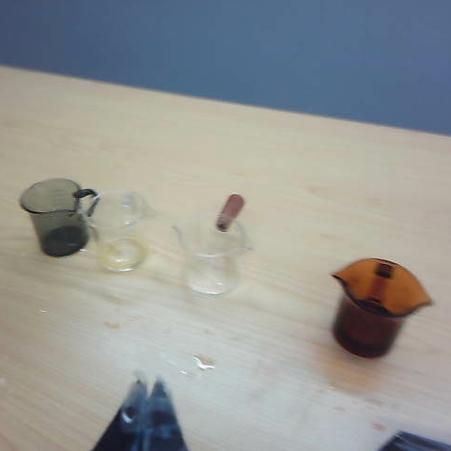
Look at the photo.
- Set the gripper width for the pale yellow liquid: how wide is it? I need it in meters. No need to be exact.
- Around 0.05 meters across.
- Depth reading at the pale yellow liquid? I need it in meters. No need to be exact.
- It's roughly 0.45 meters from the lens.
